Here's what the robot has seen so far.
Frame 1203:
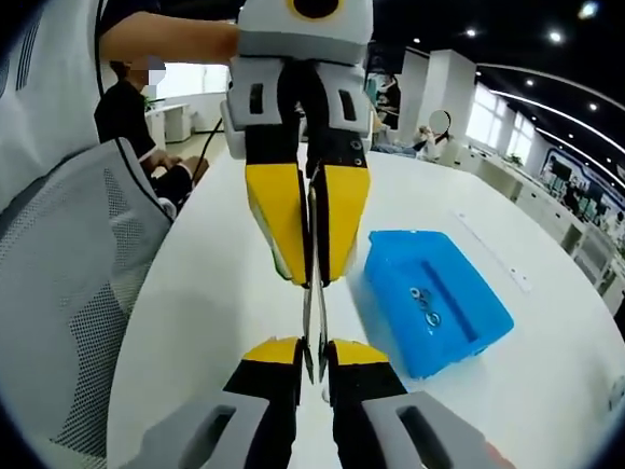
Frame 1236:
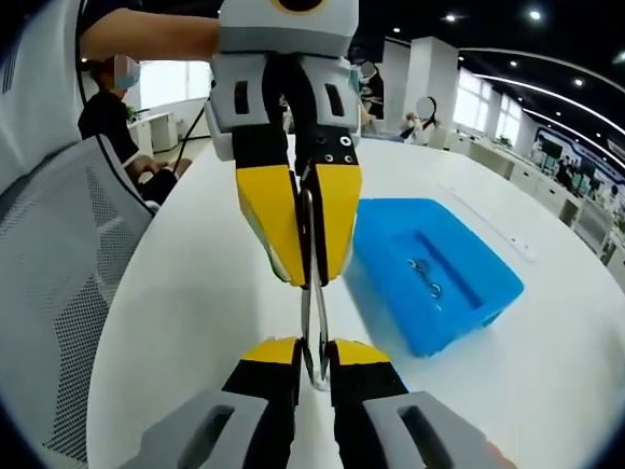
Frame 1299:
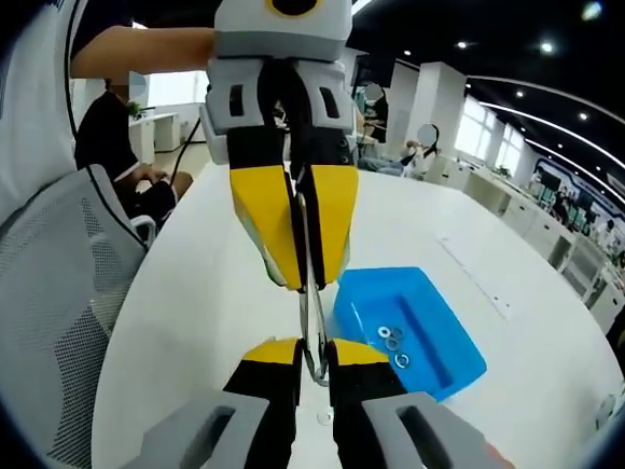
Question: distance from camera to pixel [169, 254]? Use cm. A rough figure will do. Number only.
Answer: 30

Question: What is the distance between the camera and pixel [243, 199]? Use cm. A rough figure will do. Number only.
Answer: 8

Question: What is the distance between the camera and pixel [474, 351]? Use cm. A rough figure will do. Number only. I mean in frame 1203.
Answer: 13

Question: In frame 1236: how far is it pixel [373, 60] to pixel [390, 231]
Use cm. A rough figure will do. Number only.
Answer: 191

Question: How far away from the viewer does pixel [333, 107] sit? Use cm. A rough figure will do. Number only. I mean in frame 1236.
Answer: 10

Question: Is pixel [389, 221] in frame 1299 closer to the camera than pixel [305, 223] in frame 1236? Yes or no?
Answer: no

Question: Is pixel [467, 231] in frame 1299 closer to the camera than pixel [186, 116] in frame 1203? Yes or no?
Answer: yes

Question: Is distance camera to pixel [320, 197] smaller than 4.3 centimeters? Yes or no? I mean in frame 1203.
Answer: no

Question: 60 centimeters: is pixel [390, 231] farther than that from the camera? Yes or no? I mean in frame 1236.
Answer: no

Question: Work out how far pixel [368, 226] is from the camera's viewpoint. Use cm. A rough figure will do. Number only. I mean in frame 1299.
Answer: 47

